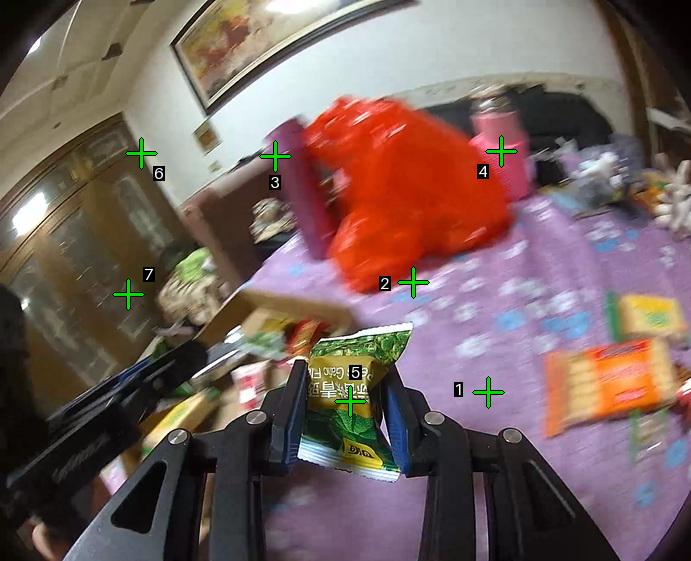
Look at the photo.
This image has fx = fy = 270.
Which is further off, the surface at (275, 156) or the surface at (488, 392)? The surface at (275, 156).
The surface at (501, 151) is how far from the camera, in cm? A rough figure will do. 29 cm.
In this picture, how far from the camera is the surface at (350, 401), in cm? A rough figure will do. 10 cm.
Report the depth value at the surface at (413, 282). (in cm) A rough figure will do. 30 cm.
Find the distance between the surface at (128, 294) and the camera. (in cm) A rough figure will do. 231 cm.
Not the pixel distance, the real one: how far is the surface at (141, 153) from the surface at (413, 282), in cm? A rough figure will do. 366 cm.
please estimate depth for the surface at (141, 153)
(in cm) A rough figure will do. 222 cm.
